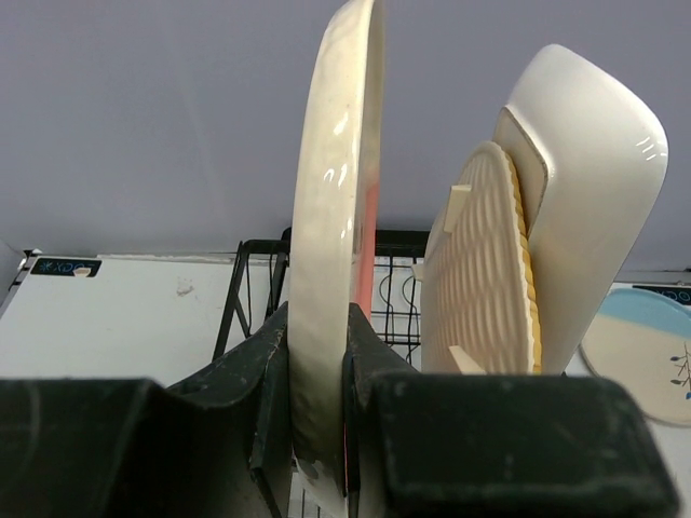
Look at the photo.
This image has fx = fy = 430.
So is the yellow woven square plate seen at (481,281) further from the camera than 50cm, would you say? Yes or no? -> no
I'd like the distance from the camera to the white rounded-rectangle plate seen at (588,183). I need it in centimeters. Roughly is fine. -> It's about 19cm away.
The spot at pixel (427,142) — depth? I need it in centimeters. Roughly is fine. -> About 55cm from the camera.
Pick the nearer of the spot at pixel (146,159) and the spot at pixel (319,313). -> The nearer one is the spot at pixel (319,313).
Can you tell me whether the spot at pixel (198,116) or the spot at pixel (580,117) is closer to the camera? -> The spot at pixel (580,117) is closer.
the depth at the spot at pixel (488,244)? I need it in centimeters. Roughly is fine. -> The depth is 24cm.
